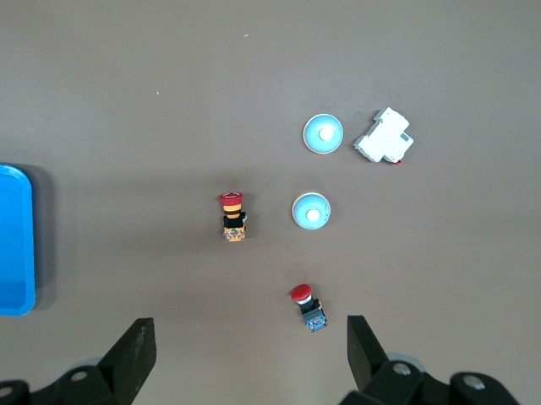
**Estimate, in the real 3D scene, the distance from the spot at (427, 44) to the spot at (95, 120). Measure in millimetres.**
Somewhere around 545 mm.

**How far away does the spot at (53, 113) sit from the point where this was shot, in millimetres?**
About 527 mm from the camera.

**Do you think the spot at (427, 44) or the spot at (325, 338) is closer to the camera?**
The spot at (427, 44), by the look of it.

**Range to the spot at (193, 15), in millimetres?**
Around 501 mm.

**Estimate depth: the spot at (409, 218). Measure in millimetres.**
That's 565 mm.

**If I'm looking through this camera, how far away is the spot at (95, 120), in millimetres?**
The depth is 529 mm.

